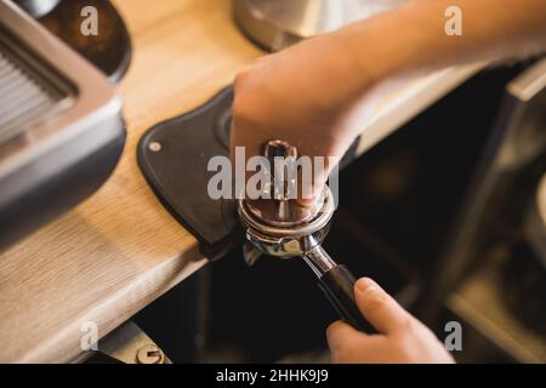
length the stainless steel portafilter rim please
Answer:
69 mm
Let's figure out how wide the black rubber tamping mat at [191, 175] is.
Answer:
170 mm
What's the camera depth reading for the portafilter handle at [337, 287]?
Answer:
715 mm
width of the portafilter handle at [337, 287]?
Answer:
25 mm
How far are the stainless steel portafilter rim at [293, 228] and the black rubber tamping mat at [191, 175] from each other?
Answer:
102 mm
